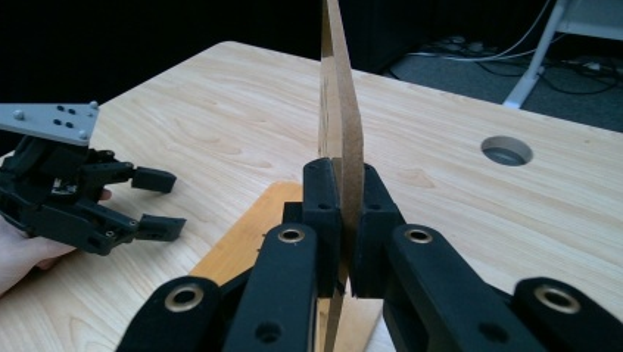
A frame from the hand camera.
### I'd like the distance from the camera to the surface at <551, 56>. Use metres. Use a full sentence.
Measured from the camera, the surface at <551, 56> is 1.627 m away.

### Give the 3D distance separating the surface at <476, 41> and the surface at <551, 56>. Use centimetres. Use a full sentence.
Measured in 3D, the distance from the surface at <476, 41> to the surface at <551, 56> is 37.3 cm.

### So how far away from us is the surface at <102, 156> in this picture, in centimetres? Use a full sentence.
Seen from the camera, the surface at <102, 156> lies at a depth of 30.4 cm.

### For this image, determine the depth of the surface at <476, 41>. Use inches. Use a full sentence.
Looking through the camera, the surface at <476, 41> is about 71.0 in away.

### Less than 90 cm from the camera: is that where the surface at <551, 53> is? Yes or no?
No.

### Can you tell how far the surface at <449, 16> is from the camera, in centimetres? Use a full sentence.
The surface at <449, 16> lies at roughly 181.5 cm from the camera.

